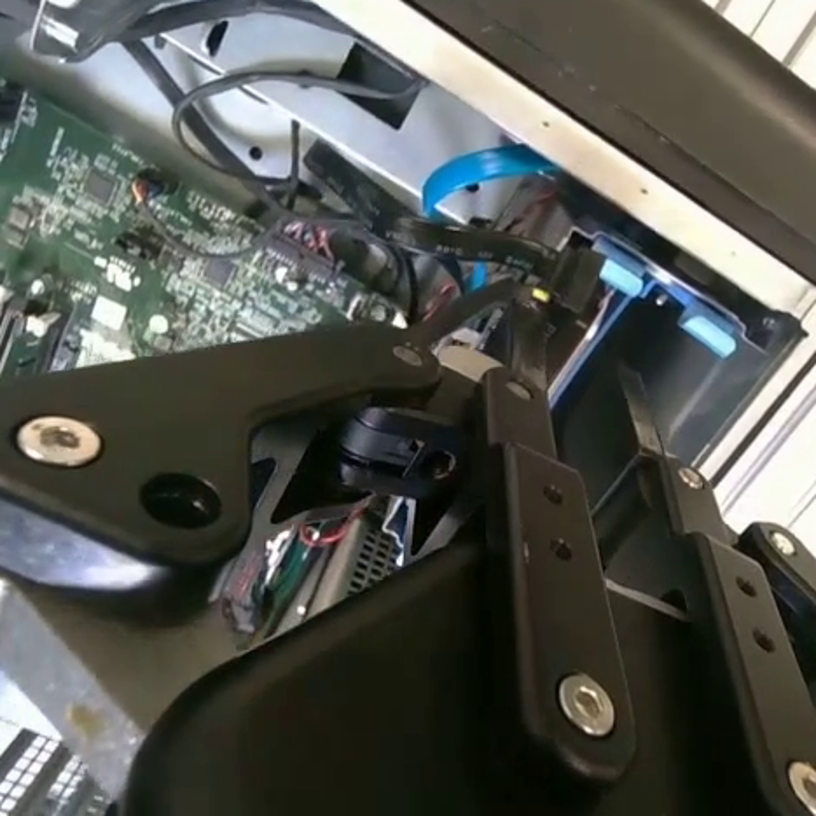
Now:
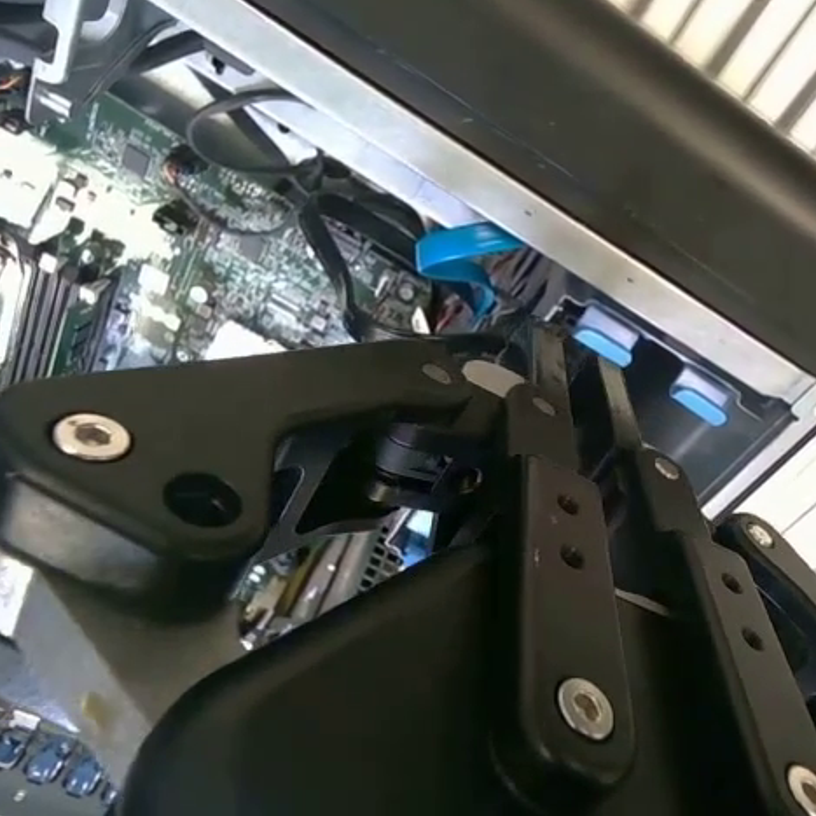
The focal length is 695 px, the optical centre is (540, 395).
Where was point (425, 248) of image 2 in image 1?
[435, 180]
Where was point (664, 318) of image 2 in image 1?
[679, 232]
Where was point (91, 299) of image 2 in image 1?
[39, 332]
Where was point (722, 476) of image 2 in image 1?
[733, 414]
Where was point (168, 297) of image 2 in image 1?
[124, 332]
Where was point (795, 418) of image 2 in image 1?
[805, 334]
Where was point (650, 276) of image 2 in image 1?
[663, 187]
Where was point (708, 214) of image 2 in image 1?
[715, 121]
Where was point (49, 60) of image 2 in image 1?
out of view
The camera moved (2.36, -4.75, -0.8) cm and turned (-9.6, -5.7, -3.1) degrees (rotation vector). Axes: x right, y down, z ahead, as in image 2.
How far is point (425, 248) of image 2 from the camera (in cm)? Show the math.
Match in image 1: (435, 180)
Lens distortion: small
With the camera's turn undone = (435, 180) rotated by (9.6, 5.7, 3.1) degrees = (516, 43)
Shift in y = 43 − 248 = -205 px
Pixels from centre = 43 − 395 = -352 px
Depth = (focal length × move down − pixels from centre × move ahead) / shift = (695 × (-4.75) − (-352) × (-0.8)) / (-205) = (-3301.25 − 281.6) / (-205) = -3582.85 / (-205) = 17.5 cm
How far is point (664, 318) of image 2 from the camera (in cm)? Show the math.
Match in image 1: (679, 232)
Lens distortion: small
With the camera's turn undone = (679, 232) rotated by (9.6, 5.7, 3.1) degrees = (776, 107)
Shift in y = 107 − 318 = -211 px
Pixels from centre = 107 − 395 = -288 px
Depth = (focal length × move down − pixels from centre × move ahead) / shift = (695 × (-4.75) − (-288) × (-0.8)) / (-211) = (-3301.25 − 230.4) / (-211) = -3531.65 / (-211) = 16.7 cm
